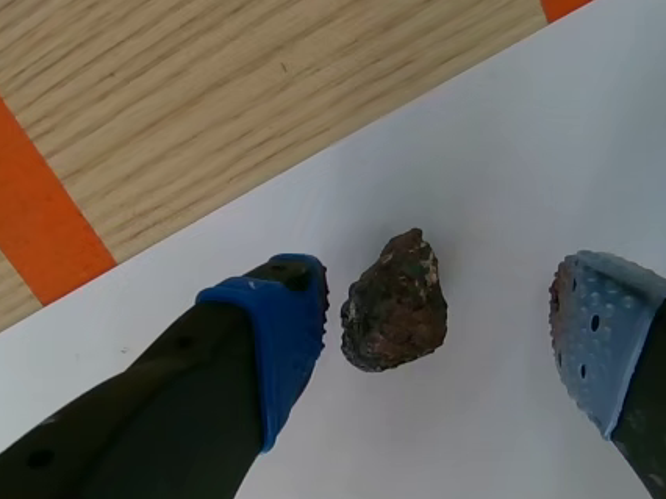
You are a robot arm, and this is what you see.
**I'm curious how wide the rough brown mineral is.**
roughly 0.8 inches

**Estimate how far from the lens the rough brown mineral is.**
roughly 4.3 inches

